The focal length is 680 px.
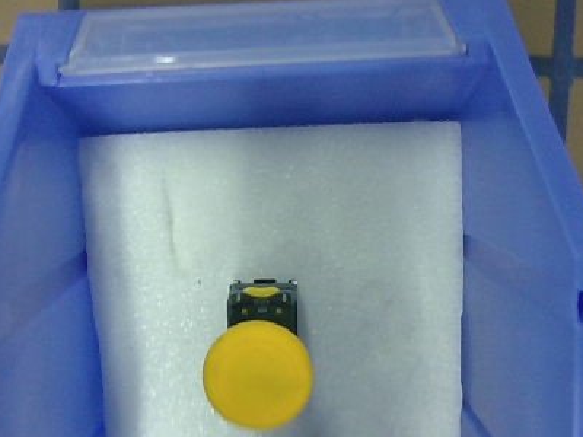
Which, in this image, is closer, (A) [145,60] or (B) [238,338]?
(B) [238,338]

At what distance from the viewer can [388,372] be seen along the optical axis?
310 millimetres

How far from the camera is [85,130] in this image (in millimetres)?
294

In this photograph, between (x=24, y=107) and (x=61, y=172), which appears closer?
(x=24, y=107)

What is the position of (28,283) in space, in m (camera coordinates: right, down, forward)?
(-0.095, 0.023, 0.241)

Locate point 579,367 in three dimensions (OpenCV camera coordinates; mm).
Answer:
(86, 45, 203)

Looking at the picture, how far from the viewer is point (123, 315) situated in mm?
304

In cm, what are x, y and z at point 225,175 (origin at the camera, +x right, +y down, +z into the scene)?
(-2.9, -1.9, 30.0)

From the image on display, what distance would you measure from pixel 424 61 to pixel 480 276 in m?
0.091

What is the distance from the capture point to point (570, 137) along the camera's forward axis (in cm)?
33.5

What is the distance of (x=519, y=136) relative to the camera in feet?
0.766

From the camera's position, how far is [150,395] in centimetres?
30.8

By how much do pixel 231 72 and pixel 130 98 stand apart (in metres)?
0.043

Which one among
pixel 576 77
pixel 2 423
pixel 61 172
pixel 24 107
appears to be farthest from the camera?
pixel 576 77

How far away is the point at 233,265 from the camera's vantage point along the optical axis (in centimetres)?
30.3

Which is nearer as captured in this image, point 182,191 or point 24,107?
point 24,107

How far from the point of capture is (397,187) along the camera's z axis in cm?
30.1

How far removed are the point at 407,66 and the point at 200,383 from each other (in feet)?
0.544

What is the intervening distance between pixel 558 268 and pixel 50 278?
18.4 centimetres

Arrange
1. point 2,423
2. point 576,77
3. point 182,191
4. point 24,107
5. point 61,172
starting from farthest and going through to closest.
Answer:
1. point 576,77
2. point 182,191
3. point 61,172
4. point 24,107
5. point 2,423

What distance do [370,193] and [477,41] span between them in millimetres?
78

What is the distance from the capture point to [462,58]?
0.260m

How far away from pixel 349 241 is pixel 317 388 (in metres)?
0.070
